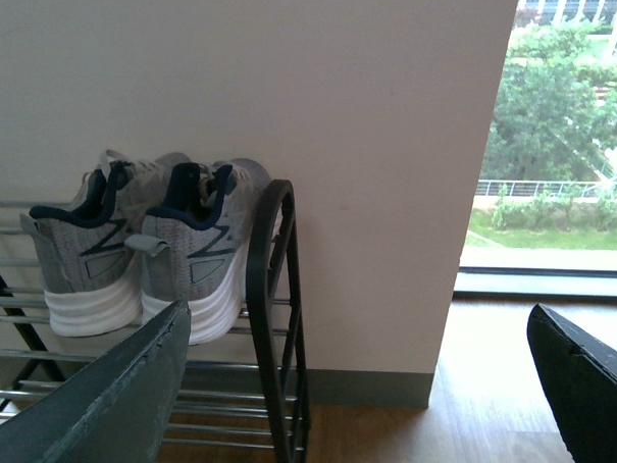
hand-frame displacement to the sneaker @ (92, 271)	Left 7.5 inches, down 4.7 inches, forward 7.0 inches.
